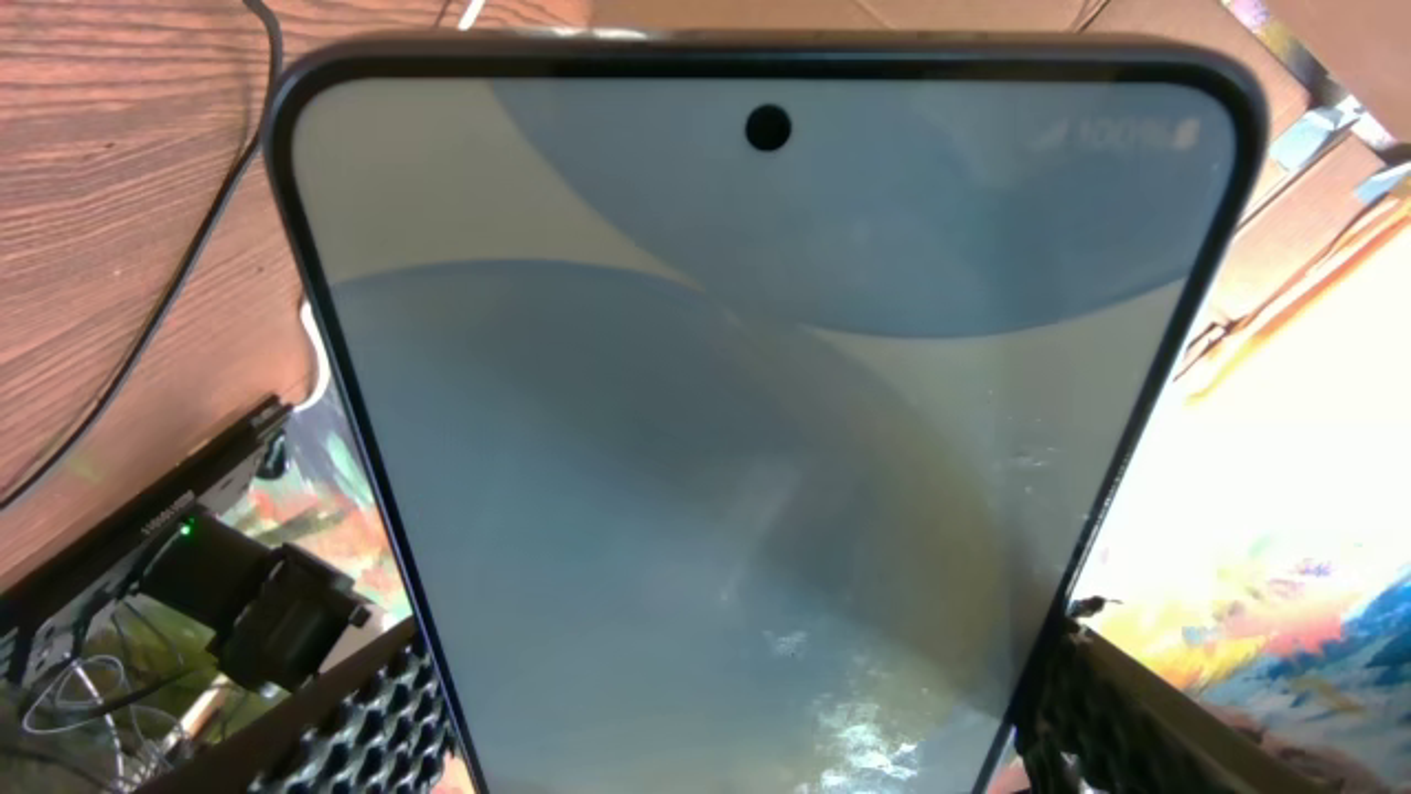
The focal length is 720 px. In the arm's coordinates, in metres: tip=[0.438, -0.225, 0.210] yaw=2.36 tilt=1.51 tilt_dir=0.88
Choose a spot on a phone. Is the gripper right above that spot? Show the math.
Phone: at (757, 290)
Going straight down, the gripper lands at: (700, 652)
Offset right in the picture ≈ 0.045 m
Offset up in the picture ≈ 0.015 m
Picture right, in the arm's axes = (cos(yaw), sin(yaw)) = (cos(2.36), sin(2.36)) = (-0.710, 0.704)
Picture up, in the arm's axes = (-sin(yaw), cos(yaw)) = (-0.704, -0.710)
Move = offset right × picture right + offset up × picture up = 0.045 × (-0.710, 0.704) + 0.015 × (-0.704, -0.710) = (-0.043, 0.021) m
New position = tip + move = (0.438, -0.225) + (-0.043, 0.021) = (0.395, -0.204) m
Length of the move = √((-0.043)² + 0.021²) = 0.048 m
Lined up (within 0.02 m)? 0.048 ≥ 0.02, so no
